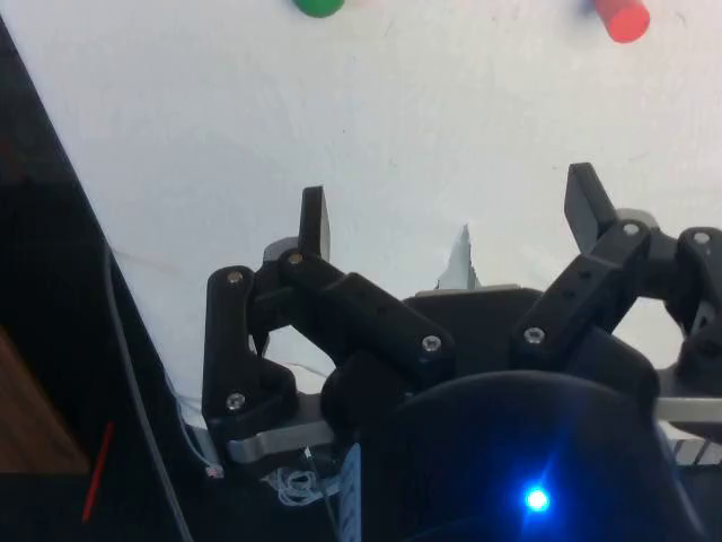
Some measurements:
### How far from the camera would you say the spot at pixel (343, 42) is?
21.8 in, roughly.

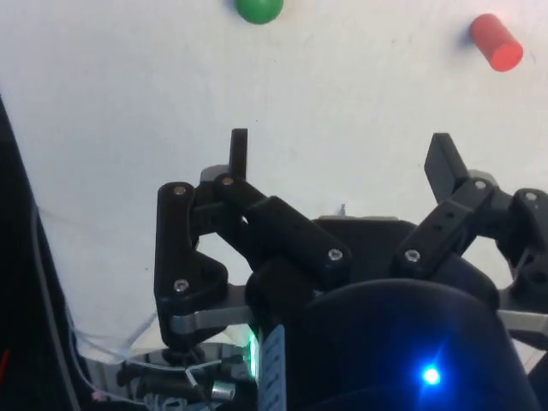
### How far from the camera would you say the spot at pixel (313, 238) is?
5.6 in, roughly.

